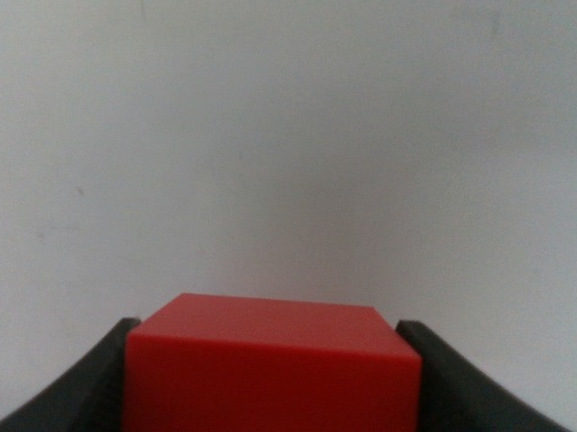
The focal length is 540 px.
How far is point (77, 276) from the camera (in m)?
0.176
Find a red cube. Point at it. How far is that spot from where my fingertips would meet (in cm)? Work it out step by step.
Where the fingertips would meet: at (261, 364), depth: about 11.9 cm
Red cube: at (244, 364), depth: about 9.3 cm
Ahead = object depth - fingertip depth = 9.3 - 11.9 = -2.6 cm
Right of the fingertips: about -0.4 cm
Down from the fingertips: about -0.7 cm
Straight-line distance = sqrt(ahead^2 + right^2 + down^2) = sqrt((-2.6)^2 + (-0.4)^2 + (-0.7)^2) = 2.7 cm
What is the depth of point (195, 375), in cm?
9.3
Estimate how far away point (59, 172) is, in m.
0.179
